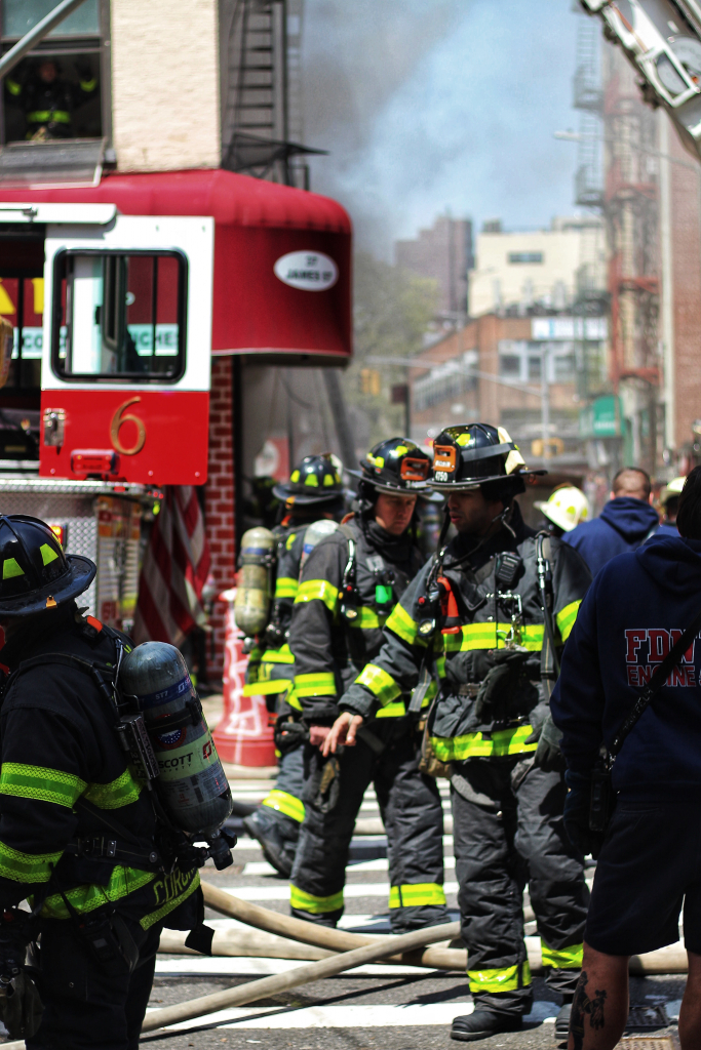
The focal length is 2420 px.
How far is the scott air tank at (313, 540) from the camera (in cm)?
1190.6
